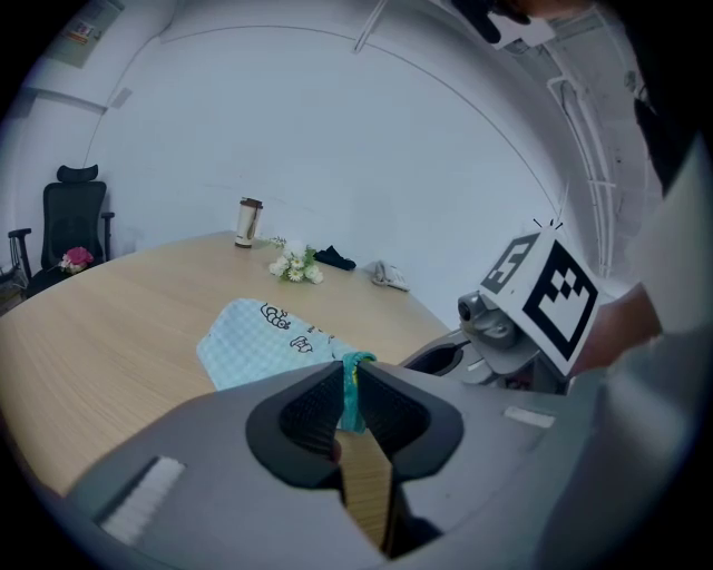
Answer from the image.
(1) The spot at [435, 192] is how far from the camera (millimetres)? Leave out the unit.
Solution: 901
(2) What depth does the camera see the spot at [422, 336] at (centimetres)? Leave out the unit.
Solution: 42.9
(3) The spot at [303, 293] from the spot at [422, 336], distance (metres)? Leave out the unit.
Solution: 0.343
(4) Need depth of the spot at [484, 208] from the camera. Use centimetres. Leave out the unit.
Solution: 98.9
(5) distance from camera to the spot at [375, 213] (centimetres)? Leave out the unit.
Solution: 89.6
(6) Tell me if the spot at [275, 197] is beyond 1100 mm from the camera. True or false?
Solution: false
